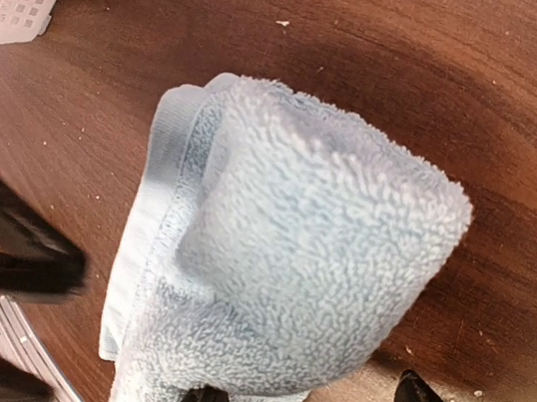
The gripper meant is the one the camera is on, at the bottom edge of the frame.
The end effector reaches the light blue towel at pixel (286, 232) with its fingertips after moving five millimetres to the left, sixty millimetres up and eleven millimetres back.
